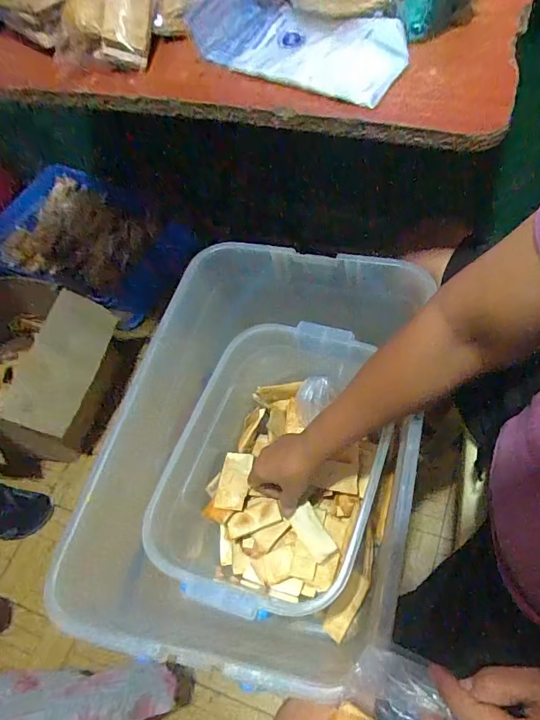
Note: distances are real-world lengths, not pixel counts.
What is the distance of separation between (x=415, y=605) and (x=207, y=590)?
214 millimetres

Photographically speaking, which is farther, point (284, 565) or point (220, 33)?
point (284, 565)

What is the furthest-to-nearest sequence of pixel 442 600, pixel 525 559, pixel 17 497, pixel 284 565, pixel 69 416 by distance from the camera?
1. pixel 17 497
2. pixel 69 416
3. pixel 284 565
4. pixel 442 600
5. pixel 525 559

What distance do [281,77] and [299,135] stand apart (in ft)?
0.168

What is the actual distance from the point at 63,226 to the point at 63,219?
0.021 metres

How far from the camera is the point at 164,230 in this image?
1344 millimetres

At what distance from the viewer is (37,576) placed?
987 mm

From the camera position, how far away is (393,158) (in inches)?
16.06

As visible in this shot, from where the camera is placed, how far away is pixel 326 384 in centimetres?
63.1

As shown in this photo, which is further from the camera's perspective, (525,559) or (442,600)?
(442,600)

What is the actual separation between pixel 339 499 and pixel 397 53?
515 millimetres

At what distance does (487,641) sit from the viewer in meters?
0.300

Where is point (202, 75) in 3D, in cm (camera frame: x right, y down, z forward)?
(-5.4, -27.2, 47.2)

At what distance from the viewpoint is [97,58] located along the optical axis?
50.3 cm

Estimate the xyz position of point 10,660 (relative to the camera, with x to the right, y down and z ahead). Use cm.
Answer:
(-48.7, 59.8, 88.1)

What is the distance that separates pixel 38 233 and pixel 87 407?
0.544m

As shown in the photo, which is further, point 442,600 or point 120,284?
point 120,284

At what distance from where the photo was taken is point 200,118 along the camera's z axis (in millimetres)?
459

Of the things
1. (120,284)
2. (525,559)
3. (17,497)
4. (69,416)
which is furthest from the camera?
(120,284)

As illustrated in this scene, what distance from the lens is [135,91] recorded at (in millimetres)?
482

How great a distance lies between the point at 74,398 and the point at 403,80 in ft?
2.803

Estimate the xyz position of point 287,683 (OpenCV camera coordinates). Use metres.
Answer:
(0.018, 0.275, 0.334)

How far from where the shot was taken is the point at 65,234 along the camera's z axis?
133.0cm
